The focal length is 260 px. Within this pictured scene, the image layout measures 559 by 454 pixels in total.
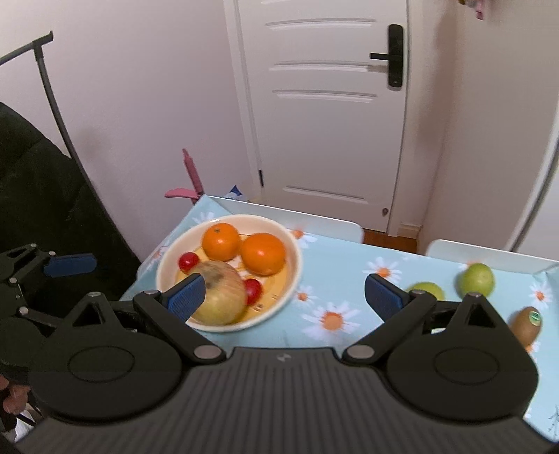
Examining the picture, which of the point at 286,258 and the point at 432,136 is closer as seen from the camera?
the point at 286,258

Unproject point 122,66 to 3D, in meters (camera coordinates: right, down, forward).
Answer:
(-0.506, -0.472, 0.612)

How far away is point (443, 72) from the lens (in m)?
0.800

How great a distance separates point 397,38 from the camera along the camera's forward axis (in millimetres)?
789

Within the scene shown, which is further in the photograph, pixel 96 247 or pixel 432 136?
pixel 432 136

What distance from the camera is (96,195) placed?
476 mm

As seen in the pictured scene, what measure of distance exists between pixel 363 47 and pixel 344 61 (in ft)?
0.368

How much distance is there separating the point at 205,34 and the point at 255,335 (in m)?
1.152

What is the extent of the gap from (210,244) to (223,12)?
1.184 meters

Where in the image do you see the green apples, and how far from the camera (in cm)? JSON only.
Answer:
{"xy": [476, 275], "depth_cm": 26.2}

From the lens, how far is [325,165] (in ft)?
4.352

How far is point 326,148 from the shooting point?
1.262m

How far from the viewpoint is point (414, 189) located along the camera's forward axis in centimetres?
119.6

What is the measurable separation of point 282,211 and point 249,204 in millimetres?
58

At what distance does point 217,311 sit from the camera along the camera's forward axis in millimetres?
250

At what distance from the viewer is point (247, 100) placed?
1.244 meters

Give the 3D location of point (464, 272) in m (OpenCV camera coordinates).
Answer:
(0.246, 0.078, 0.283)

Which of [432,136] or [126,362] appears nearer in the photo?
[126,362]
